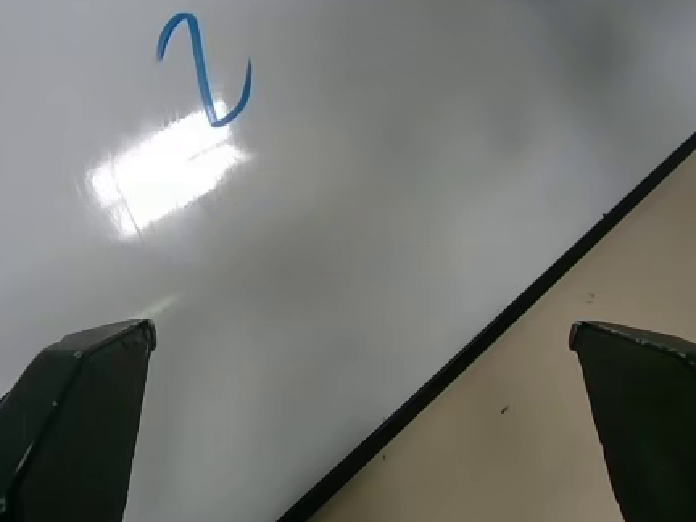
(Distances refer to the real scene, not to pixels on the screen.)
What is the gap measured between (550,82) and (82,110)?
5.26 inches

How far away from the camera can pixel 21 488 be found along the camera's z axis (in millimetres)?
58

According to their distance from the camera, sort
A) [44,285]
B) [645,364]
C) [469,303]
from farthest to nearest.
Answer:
[469,303] → [44,285] → [645,364]

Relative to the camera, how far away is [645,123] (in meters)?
0.21

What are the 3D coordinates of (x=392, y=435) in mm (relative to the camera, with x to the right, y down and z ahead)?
(11, 42, 153)

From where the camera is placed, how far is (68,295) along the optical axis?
126mm

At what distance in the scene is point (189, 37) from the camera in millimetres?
146

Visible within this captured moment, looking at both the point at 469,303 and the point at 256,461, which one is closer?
the point at 256,461

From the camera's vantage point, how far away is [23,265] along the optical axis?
0.12 m

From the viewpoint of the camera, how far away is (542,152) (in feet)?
0.62

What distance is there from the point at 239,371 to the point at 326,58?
0.08 m

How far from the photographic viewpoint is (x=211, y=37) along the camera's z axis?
0.488 ft

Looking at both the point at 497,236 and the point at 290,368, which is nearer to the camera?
the point at 290,368

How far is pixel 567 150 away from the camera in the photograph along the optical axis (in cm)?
19.5

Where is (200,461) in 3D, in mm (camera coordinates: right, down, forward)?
(-31, 43, 132)

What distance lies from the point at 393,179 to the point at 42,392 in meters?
0.11

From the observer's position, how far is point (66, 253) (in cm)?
12.7

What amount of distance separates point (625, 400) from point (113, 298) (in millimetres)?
97

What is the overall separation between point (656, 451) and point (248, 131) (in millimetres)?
107

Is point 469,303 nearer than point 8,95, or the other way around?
point 8,95

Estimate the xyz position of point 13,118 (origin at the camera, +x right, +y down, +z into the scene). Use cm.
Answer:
(-6.8, -2.9, 12.6)

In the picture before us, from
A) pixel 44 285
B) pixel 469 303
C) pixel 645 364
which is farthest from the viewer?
pixel 469 303

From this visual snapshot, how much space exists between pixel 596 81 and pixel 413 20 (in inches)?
2.63
